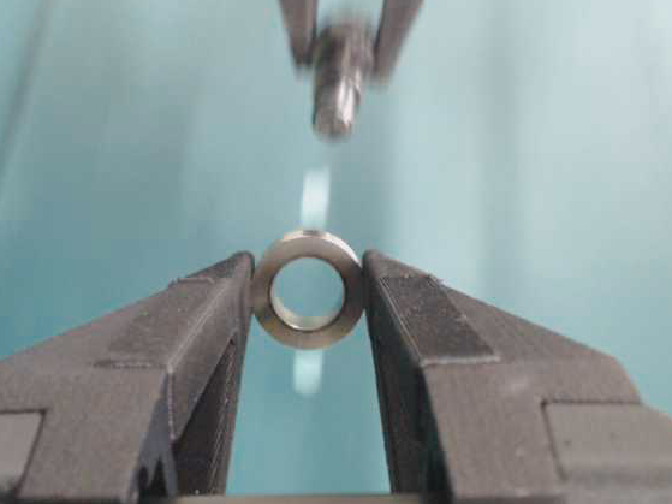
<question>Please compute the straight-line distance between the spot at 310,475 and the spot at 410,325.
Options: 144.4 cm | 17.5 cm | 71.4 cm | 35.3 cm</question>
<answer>17.5 cm</answer>
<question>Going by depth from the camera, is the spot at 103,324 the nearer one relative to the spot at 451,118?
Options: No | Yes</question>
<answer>Yes</answer>
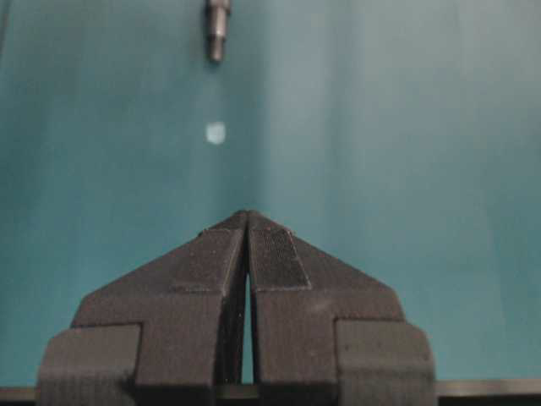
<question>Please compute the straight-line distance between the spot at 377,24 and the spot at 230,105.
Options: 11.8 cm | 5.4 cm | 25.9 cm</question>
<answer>11.8 cm</answer>
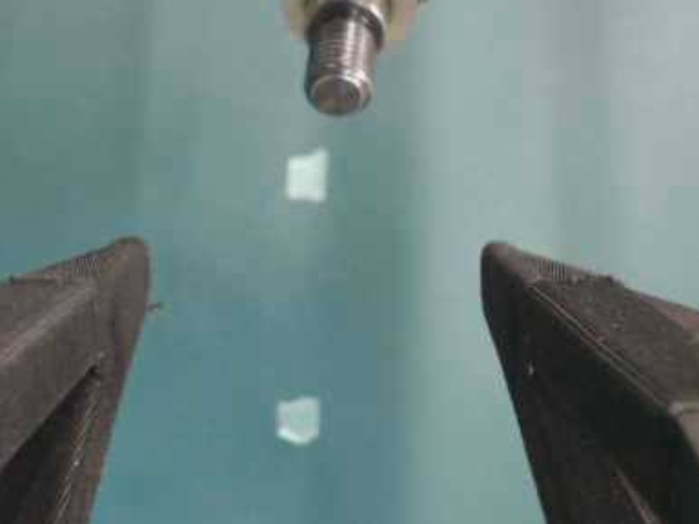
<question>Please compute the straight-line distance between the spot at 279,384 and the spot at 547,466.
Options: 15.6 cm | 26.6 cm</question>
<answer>15.6 cm</answer>
